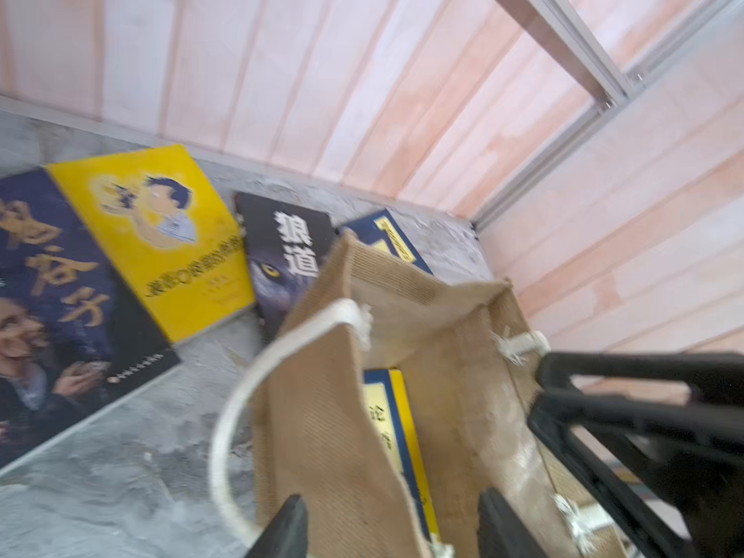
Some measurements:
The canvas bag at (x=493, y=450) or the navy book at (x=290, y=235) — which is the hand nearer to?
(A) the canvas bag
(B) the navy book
A
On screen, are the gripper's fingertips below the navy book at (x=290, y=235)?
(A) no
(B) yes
B
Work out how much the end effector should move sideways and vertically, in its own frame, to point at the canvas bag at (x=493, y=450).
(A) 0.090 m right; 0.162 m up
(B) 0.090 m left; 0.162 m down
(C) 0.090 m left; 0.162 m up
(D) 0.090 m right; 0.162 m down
D
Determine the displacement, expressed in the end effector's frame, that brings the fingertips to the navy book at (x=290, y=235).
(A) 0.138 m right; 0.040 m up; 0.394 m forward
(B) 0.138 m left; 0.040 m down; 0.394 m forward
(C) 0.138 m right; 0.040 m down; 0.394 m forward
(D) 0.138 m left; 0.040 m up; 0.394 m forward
B
